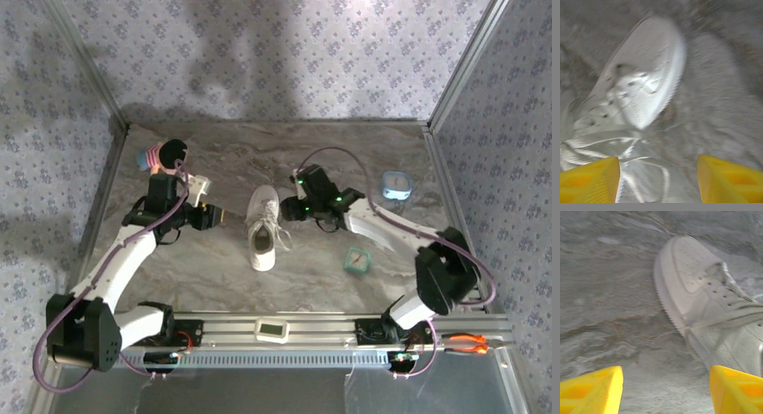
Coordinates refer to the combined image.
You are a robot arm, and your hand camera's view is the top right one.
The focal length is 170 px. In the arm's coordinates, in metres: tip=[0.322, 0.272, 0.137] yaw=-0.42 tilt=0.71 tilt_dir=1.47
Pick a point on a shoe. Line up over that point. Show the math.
Shoe: at (643, 81)
Going straight down, the gripper lands at: (683, 150)
Offset right in the picture: about -0.027 m
Offset up in the picture: about 0.069 m
Picture right, in the arm's axes = (cos(yaw), sin(yaw)) = (cos(-0.42), sin(-0.42)) = (0.913, -0.408)
Picture up, in the arm's axes = (-sin(yaw), cos(yaw)) = (0.408, 0.913)
Move = offset right * picture right + offset up * picture up = -0.027 * (0.913, -0.408) + 0.069 * (0.408, 0.913) = (0.004, 0.074) m
Target = tip + move = (0.322, 0.272) + (0.004, 0.074) = (0.326, 0.346) m
Distance to move = sqrt(0.004^2 + 0.074^2) = 0.074 m
Lined up to begin with (within 0.02 m)? 0.074 >= 0.02, so no
